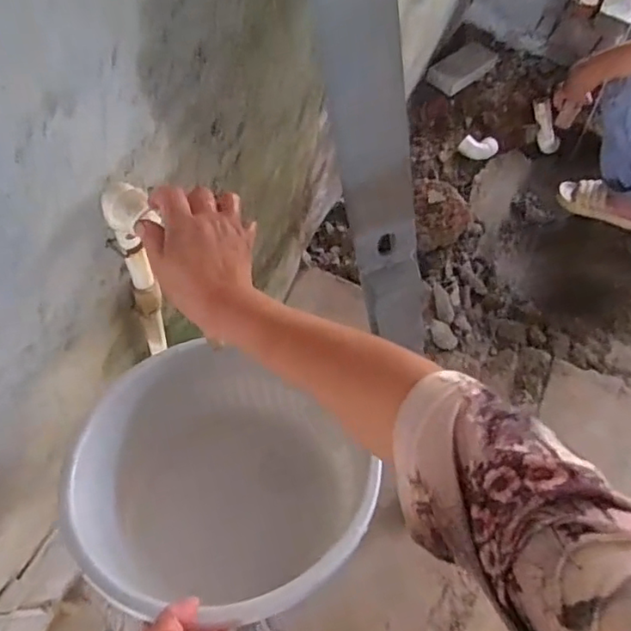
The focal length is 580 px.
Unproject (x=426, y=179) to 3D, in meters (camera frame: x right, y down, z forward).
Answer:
(0.321, -0.395, 1.670)

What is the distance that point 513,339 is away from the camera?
1.526 meters

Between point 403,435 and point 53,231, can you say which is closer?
point 403,435

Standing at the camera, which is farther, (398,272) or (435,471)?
(398,272)

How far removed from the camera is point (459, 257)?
5.434 ft

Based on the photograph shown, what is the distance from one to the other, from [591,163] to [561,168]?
0.101m

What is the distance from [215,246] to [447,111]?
159.3cm

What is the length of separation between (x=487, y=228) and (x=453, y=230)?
218mm

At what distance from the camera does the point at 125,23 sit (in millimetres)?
469

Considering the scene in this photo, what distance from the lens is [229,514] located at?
2.428 feet

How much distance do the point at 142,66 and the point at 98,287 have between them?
24.6cm

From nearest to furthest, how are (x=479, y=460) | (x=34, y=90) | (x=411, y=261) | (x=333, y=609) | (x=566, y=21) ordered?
(x=479, y=460), (x=34, y=90), (x=411, y=261), (x=333, y=609), (x=566, y=21)

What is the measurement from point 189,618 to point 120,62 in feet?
1.565

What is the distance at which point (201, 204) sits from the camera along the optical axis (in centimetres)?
49.2

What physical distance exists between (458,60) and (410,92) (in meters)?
0.183

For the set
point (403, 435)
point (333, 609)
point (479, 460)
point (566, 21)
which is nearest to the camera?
point (479, 460)

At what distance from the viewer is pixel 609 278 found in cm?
169.1

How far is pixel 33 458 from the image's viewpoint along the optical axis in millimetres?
713

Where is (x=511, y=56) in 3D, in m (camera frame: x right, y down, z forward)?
(0.652, -0.867, 1.932)

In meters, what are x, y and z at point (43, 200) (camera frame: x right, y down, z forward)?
(-0.236, -0.100, 0.490)

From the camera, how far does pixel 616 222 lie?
1.743 metres

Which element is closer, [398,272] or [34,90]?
[34,90]

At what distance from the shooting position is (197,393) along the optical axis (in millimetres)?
736
